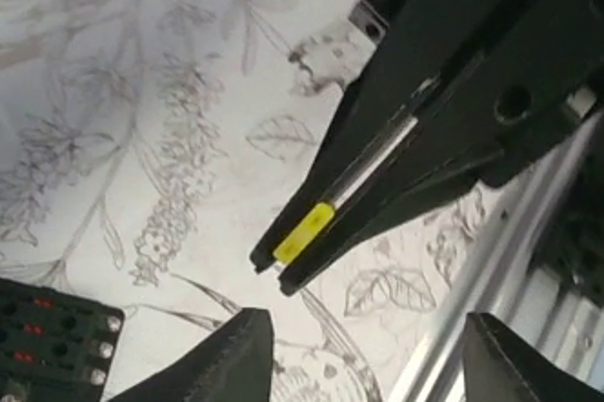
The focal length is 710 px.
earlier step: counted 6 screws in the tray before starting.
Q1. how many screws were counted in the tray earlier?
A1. 6 screws were counted.

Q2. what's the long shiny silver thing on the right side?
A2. it looks like a metal rail or bar.

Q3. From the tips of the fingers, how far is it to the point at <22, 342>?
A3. I'd put it at 11.2 inches.

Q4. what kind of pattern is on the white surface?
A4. it has a sketchy print of leaves, stems and flowers.

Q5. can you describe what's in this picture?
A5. a black mechanical gripper-like part with a small yellow piece between its prongs sits over a white surface printed with plants, with metal rails on the right and a dark panel with red marks at the lower left.

